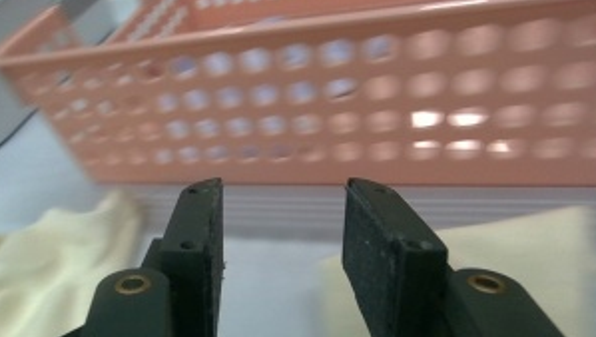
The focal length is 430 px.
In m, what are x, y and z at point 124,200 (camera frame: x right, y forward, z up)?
(-0.091, 0.219, -0.017)

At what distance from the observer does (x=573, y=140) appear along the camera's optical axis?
16.6 centimetres

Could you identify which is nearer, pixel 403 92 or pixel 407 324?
pixel 407 324

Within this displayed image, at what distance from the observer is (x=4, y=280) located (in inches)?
7.30

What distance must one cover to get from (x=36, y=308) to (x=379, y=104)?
6.69 inches

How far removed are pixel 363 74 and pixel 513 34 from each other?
46mm

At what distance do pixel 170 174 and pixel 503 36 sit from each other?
154 mm

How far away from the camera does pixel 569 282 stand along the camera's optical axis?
0.500 feet

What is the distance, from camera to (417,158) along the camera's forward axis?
18.3 centimetres

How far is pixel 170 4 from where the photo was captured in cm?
33.3

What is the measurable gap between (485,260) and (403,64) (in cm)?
7.6

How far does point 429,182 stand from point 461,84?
0.160 feet

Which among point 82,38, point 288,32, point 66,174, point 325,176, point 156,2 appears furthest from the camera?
point 82,38

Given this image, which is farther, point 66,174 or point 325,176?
point 66,174

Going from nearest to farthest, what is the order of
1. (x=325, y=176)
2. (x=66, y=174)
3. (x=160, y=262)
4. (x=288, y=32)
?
1. (x=160, y=262)
2. (x=288, y=32)
3. (x=325, y=176)
4. (x=66, y=174)

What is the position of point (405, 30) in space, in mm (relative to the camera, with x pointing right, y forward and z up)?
(34, 146, 44)

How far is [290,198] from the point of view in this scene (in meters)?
0.20

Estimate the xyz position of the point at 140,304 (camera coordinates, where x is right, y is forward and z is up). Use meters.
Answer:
(-0.024, 0.062, -0.020)

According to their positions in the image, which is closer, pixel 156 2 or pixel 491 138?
pixel 491 138

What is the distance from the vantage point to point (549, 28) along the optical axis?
0.14m

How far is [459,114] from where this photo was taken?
0.17m

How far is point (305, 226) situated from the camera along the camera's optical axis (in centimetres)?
18.9
